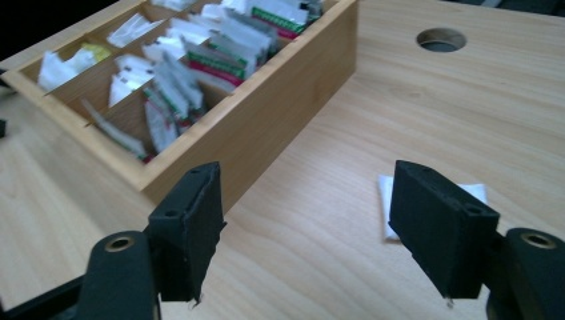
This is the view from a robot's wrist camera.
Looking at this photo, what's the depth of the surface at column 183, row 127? 17.2 centimetres
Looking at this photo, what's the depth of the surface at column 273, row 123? 22.0 centimetres
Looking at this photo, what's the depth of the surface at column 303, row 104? 24.3 centimetres
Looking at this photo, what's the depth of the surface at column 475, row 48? 29.3 centimetres
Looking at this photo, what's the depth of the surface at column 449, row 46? 31.2 centimetres
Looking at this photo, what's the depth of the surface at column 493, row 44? 29.2 centimetres
